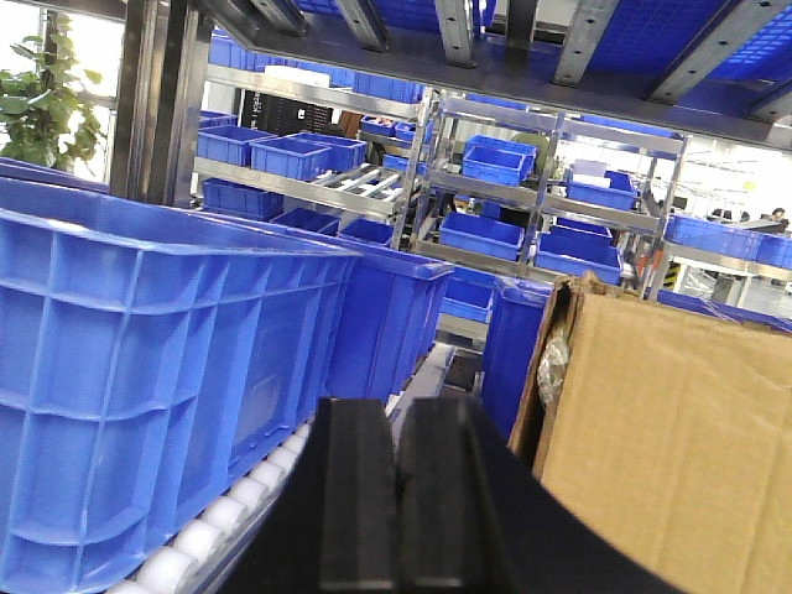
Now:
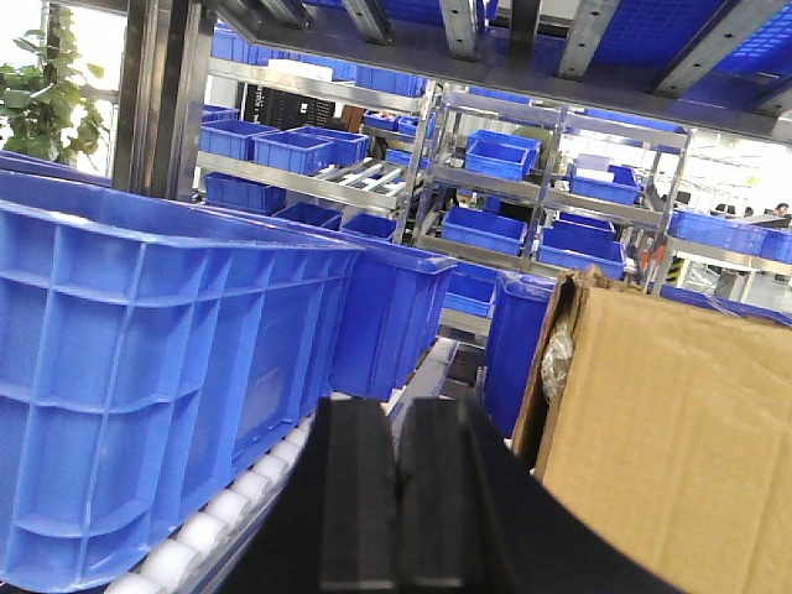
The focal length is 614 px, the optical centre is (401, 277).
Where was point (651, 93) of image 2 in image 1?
[647, 99]
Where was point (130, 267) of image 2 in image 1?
[127, 275]
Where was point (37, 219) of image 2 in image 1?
[34, 227]
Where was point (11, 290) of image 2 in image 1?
[8, 297]
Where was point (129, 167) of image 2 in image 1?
[126, 173]
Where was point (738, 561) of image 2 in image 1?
[734, 567]
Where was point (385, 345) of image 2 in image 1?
[382, 351]
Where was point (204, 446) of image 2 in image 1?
[201, 453]
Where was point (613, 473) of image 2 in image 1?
[609, 479]
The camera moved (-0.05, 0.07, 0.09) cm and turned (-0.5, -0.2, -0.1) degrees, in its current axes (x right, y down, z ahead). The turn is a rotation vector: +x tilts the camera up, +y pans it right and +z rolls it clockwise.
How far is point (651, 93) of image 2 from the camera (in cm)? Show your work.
In image 1: (647, 99)
Lens distortion: small
Corrected for the turn = (647, 99) rotated by (0.5, 0.2, 0.1) degrees = (650, 93)
Parallax in x = 650 - 651 = -1 px, too small to triangulate
Estimated depth: about 89.2 cm
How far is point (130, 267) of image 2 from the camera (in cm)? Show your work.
In image 1: (127, 275)
Lens distortion: small
Corrected for the turn = (127, 275) rotated by (0.5, 0.2, 0.1) degrees = (130, 269)
Parallax in y = 269 - 267 = 2 px, too small to triangulate
Estimated depth: about 25.0 cm
